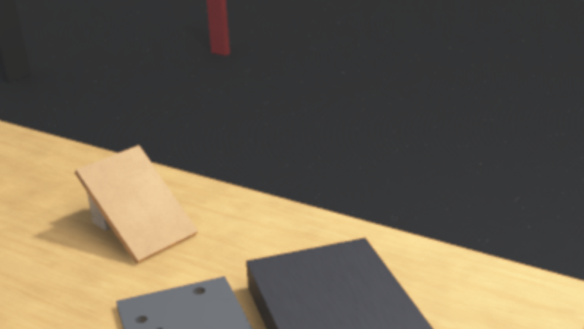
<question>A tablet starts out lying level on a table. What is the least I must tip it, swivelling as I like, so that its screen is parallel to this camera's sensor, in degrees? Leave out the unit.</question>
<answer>64</answer>
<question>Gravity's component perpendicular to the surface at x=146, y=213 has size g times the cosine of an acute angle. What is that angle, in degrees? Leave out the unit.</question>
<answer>39</answer>
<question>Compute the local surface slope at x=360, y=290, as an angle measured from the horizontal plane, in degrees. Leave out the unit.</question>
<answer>0</answer>
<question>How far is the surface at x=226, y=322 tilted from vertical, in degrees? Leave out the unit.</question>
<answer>90</answer>
